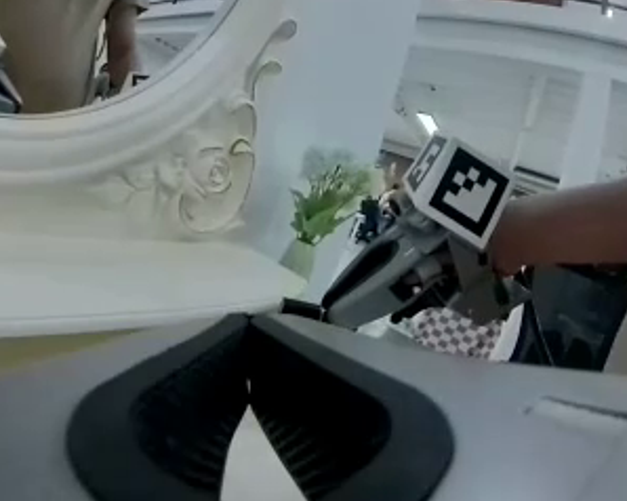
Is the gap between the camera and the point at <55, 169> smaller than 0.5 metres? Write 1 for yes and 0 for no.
1
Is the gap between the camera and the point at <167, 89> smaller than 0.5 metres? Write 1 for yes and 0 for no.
1
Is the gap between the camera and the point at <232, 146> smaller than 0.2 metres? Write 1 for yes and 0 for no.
0
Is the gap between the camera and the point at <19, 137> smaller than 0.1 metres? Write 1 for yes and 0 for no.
0
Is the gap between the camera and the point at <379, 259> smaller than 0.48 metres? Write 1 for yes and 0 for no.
1
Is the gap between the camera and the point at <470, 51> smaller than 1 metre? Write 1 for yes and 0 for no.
0
